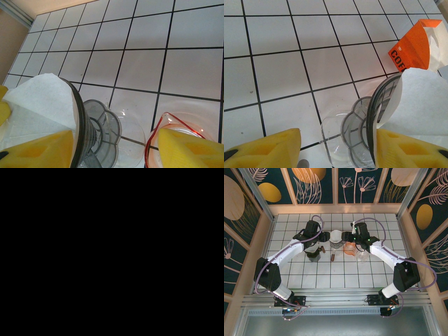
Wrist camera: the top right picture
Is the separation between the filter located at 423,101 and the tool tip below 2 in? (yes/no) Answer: no
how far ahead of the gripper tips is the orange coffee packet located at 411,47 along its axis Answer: 24.8 cm
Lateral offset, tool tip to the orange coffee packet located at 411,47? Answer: right 16.9 cm
